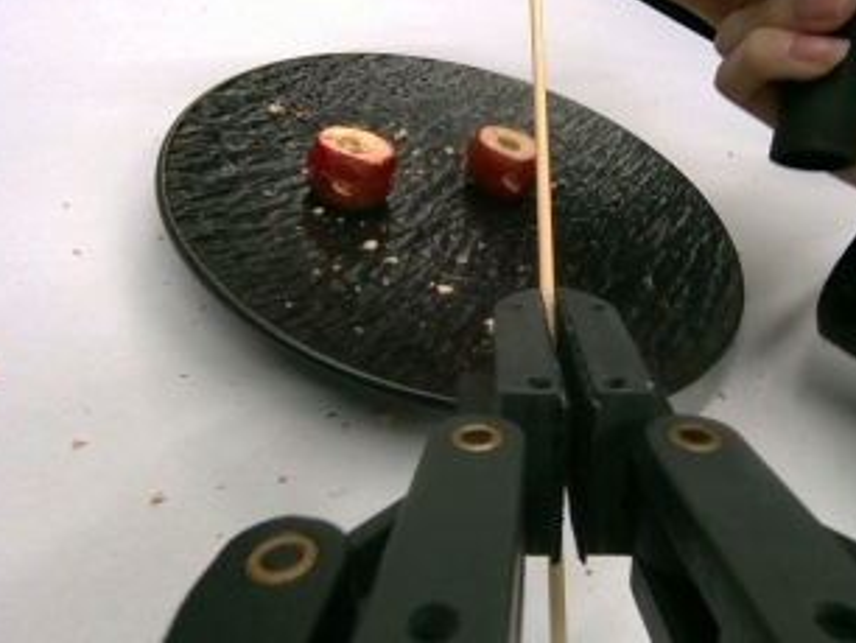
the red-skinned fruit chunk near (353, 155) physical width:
28mm.
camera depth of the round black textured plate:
187mm.
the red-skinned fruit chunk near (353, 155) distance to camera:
201mm.
